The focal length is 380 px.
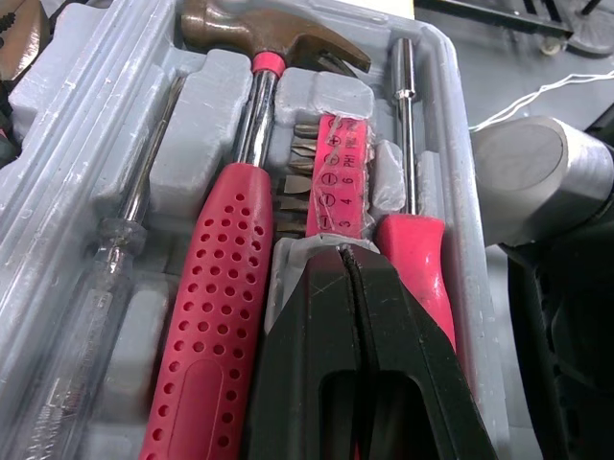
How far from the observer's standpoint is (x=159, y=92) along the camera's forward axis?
0.124m

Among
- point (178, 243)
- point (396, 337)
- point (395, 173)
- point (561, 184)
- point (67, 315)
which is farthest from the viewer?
point (561, 184)

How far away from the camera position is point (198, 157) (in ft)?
0.385

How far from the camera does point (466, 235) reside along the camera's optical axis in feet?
0.400

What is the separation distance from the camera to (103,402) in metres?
0.088

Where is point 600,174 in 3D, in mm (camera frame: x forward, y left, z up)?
(246, -190, 35)

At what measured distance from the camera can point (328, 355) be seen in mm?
58

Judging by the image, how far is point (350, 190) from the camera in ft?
0.400

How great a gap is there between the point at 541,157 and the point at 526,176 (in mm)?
17

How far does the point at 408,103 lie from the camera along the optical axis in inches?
6.09

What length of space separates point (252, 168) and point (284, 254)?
29mm

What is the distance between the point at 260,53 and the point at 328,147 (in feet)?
0.160

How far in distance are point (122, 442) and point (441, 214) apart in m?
0.111

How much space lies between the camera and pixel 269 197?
11.6 cm

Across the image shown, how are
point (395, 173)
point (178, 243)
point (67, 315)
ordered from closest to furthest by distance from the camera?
point (67, 315) < point (178, 243) < point (395, 173)

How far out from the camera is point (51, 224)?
95 mm

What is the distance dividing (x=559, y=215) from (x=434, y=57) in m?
0.165

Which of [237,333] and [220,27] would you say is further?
[220,27]

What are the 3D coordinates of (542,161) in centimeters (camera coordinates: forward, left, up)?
(26.0, -16.1, 4.6)

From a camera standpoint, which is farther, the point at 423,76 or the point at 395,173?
the point at 423,76

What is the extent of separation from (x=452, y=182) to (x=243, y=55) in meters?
0.091

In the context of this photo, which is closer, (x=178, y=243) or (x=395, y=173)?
(x=178, y=243)

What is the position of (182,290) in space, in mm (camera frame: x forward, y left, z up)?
(97, 32, -16)
